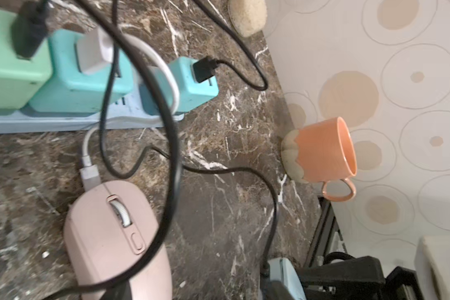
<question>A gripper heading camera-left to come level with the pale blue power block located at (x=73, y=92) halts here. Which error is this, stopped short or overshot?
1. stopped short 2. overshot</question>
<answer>1</answer>
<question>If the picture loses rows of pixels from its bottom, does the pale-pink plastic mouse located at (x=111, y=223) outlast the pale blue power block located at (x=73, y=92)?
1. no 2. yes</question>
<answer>1</answer>
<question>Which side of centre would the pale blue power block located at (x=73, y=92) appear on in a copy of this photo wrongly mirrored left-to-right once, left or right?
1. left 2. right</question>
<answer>2</answer>
